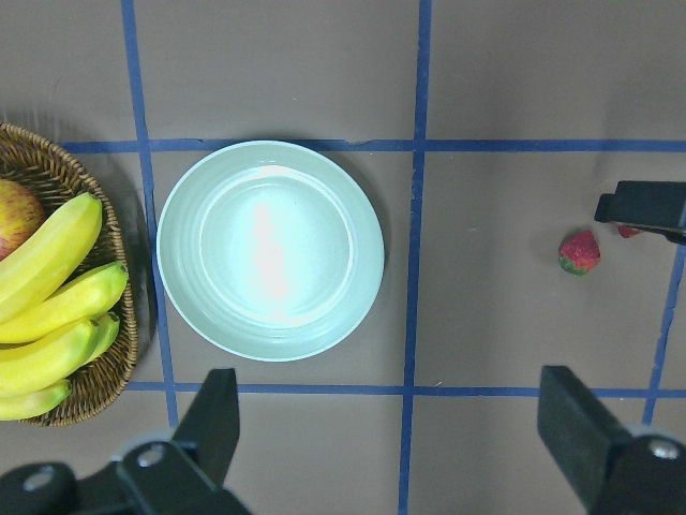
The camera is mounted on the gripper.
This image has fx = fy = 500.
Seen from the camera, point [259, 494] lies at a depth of 53.6 cm.
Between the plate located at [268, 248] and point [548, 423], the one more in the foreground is point [548, 423].
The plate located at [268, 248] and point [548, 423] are 34.0 cm apart.
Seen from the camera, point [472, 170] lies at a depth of 43.2 cm.
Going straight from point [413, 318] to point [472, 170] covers 14.6 cm.
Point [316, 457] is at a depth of 52.0 cm.
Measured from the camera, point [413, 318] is 47.3 cm away.
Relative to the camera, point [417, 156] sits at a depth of 43.0 cm.
